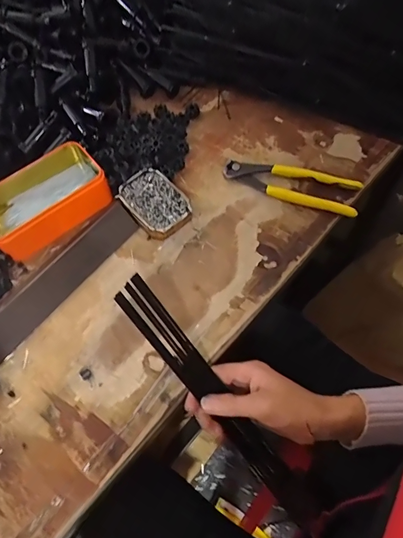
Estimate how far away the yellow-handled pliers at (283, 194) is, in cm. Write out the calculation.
Edge pixels: (225, 177), (354, 209)
Physical size across the view: about 16.5 cm
Size in pixels = sqrt((354 - 225)^2 + (209 - 177)^2) = 133 px
Focal length: about 390 px
Depth = focal length * physical size / size in pixels = 390 * 16.5 / 133 = 48.4 cm
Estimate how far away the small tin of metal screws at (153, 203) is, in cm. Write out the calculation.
Edge pixels: (132, 176), (178, 229)
Physical size across the view: about 8.5 cm
Size in pixels = sqrt((178 - 132)^2 + (229 - 176)^2) = 70 px
Depth = focal length * physical size / size in pixels = 390 * 8.5 / 70 = 47.4 cm
